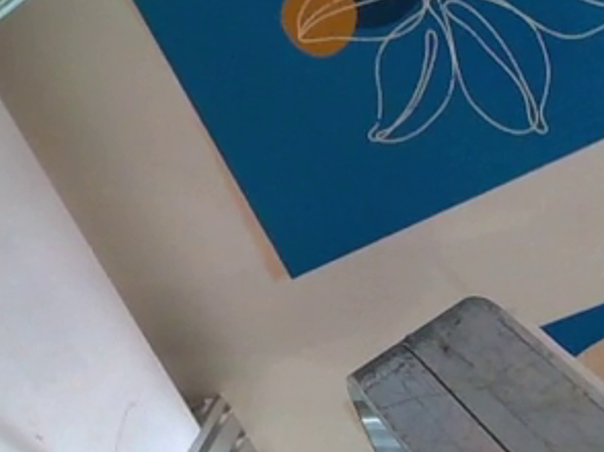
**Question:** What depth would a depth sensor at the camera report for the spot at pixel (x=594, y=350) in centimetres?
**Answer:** about 69.6 centimeters

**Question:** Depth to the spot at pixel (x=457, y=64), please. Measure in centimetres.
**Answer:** about 65.0 centimeters

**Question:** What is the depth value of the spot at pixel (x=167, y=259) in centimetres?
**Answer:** about 75.6 centimeters

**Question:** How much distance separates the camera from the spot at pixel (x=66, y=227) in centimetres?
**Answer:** about 67.7 centimeters

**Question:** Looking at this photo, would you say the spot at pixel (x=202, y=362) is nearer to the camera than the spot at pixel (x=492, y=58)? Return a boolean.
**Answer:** false

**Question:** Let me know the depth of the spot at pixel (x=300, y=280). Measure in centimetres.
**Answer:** about 73.6 centimeters

